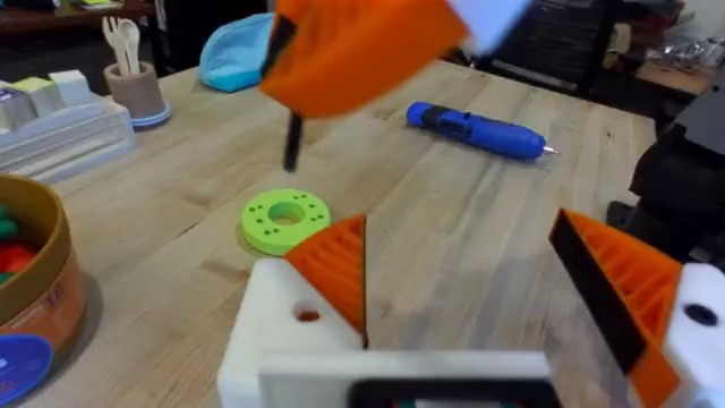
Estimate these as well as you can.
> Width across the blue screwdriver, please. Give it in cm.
4.1
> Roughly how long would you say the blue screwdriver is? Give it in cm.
23.7
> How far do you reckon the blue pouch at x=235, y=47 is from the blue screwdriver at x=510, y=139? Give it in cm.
44.7
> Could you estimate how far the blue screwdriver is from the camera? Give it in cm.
57.2
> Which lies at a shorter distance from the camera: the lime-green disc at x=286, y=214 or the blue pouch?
lime-green disc
